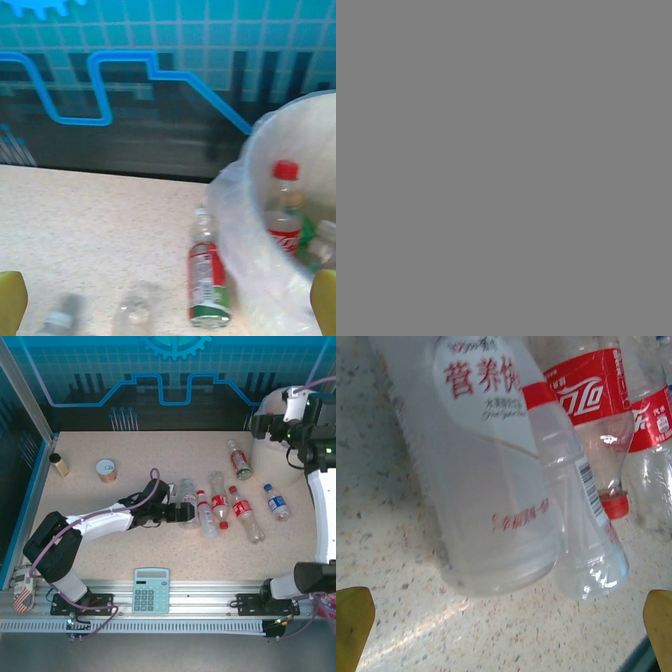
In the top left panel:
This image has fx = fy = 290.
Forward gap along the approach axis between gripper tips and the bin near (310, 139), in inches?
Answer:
about 10.8 inches
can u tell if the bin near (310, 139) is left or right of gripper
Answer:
right
